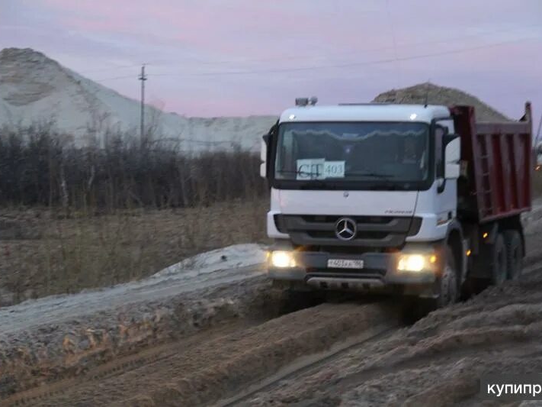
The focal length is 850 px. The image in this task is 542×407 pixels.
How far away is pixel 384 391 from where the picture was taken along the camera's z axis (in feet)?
23.1

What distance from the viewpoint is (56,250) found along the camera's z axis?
58.8 feet

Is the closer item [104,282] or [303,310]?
[303,310]

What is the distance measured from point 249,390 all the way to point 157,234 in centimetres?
1562

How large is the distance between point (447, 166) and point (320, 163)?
1664 mm

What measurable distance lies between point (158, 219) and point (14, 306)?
15.1 metres

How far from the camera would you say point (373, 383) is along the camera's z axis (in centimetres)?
730

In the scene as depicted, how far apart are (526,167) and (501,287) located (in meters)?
3.26

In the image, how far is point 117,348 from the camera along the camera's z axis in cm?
956

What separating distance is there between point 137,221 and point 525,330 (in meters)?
19.9

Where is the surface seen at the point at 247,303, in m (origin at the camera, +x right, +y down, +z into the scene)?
(-0.33, 1.41, 12.01)

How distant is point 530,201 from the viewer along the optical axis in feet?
53.1

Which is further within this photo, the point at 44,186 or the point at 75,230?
the point at 44,186

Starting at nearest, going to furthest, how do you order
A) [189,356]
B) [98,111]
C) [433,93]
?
[189,356] → [433,93] → [98,111]

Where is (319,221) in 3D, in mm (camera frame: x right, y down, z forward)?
(632, 227, 10969)

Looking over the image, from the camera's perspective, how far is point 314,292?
12.6 m

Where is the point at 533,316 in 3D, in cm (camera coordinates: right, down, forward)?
(309, 133, 993)

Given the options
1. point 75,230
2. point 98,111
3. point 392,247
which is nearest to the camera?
point 392,247

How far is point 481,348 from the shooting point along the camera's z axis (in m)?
8.58

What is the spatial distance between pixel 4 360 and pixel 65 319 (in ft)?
6.88

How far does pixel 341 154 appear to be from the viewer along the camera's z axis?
36.2 ft

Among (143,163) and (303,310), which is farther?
(143,163)

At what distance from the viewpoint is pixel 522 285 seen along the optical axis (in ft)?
44.6
